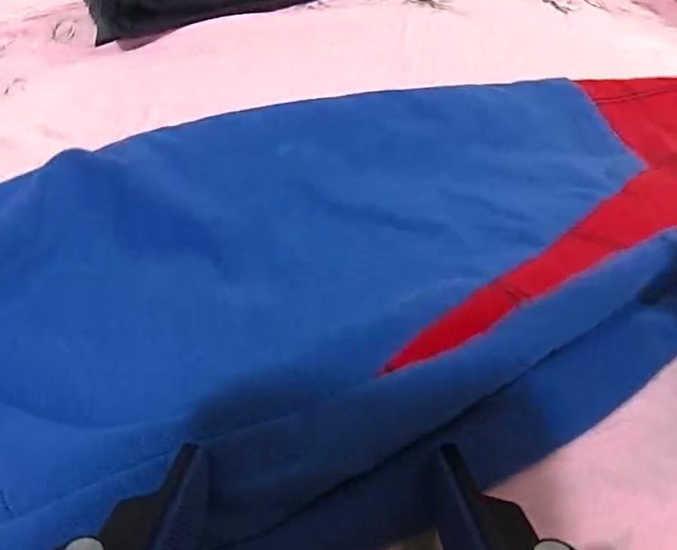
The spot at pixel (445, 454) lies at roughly 0.109 metres from the camera.
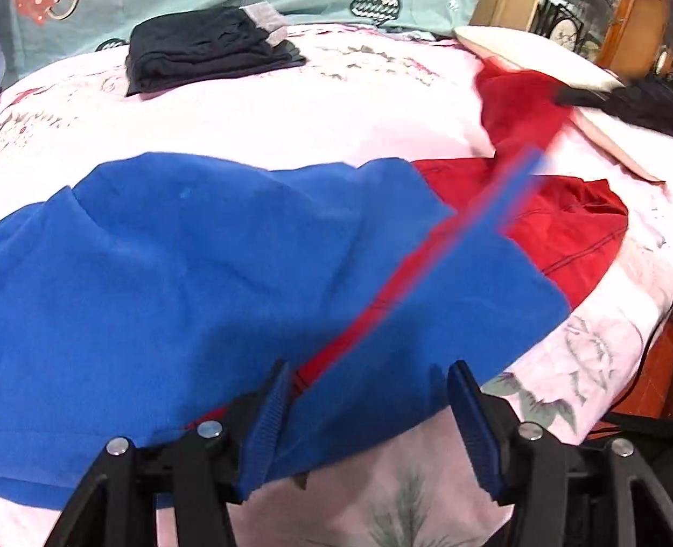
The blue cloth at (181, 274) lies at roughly 0.145 metres from the camera.
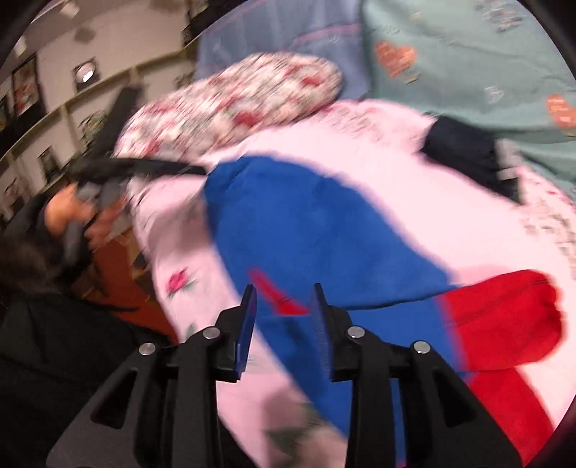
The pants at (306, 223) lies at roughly 0.243 metres from the camera.
